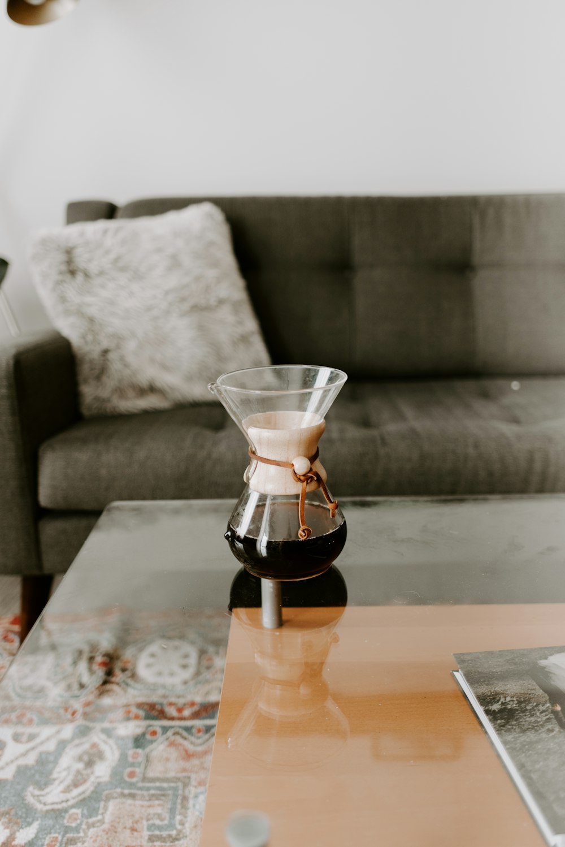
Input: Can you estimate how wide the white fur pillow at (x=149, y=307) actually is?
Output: around 20.6 inches
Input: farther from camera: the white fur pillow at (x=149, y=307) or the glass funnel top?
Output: the white fur pillow
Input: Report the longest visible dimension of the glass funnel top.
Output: around 5.2 inches
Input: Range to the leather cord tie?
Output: around 35.6 inches
